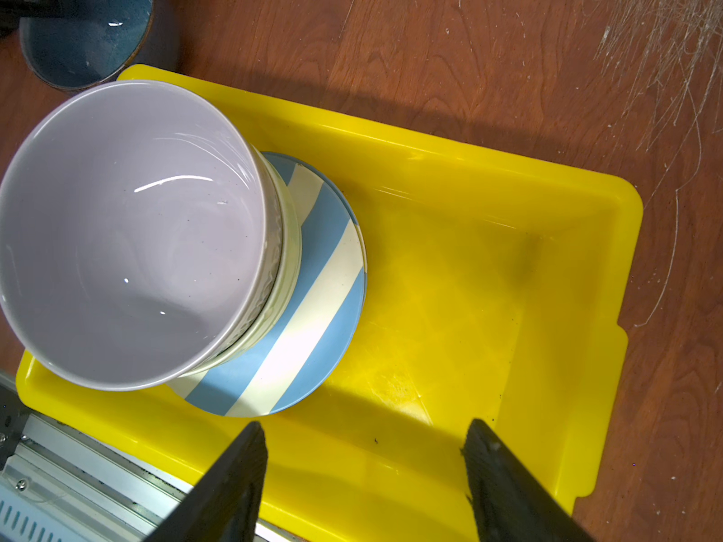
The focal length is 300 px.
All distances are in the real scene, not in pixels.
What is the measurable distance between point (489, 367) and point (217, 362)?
0.696ft

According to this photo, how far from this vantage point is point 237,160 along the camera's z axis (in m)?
0.18

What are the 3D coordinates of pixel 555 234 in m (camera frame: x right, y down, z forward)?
(0.155, -0.027, 0.241)

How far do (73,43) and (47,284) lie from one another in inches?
12.11

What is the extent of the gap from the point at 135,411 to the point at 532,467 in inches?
10.77

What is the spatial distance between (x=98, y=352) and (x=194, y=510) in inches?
5.97

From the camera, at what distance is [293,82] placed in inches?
12.46

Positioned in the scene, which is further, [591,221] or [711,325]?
[711,325]

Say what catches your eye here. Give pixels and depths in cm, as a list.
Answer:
- pale green bowl (289,262): 18.6 cm

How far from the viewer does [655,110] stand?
263 mm

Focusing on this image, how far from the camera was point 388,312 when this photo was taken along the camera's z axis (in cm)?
27.8

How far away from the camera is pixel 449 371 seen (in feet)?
0.87

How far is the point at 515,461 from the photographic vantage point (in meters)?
0.08

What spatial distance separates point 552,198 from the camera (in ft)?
0.63

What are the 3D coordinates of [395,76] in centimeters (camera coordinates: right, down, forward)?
(3.4, -18.3, 30.0)

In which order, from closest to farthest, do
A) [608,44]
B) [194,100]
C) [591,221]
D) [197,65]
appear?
[194,100] → [591,221] → [608,44] → [197,65]

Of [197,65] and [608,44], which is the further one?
[197,65]

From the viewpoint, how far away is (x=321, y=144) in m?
0.23
